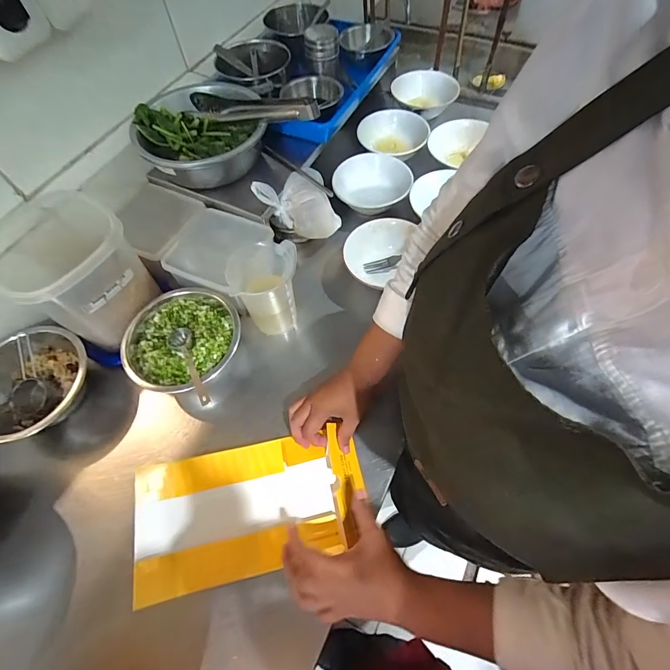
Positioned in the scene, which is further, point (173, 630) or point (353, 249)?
point (353, 249)

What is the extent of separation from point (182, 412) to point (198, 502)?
0.453 feet

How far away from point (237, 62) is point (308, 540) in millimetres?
855

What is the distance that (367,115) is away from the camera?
77.9cm

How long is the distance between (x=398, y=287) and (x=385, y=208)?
0.975 ft

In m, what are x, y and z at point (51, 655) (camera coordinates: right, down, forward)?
(-0.333, 0.376, 0.422)

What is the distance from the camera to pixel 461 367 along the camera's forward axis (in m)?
0.225

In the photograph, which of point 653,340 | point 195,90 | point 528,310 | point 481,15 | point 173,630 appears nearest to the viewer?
point 653,340

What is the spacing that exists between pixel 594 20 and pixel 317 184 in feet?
1.596

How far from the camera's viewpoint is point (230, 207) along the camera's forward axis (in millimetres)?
621

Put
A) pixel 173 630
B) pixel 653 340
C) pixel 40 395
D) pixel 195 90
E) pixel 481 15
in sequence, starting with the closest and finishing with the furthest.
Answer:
pixel 653 340, pixel 173 630, pixel 40 395, pixel 195 90, pixel 481 15

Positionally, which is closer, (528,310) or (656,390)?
(656,390)

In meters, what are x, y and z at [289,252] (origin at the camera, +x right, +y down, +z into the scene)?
(-0.068, -0.122, 0.531)

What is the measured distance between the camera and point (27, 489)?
1.817ft

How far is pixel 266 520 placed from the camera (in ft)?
1.534

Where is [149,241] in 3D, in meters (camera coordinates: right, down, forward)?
(-0.339, -0.171, 0.660)

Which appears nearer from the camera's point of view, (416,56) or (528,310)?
(528,310)

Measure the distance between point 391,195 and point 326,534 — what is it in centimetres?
62.6

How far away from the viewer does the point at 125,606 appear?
17.60 inches

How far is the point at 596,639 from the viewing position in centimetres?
27.8

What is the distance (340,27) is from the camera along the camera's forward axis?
2.632 feet

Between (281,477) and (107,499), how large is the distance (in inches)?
9.61

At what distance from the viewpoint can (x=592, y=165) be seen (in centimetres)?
18.2
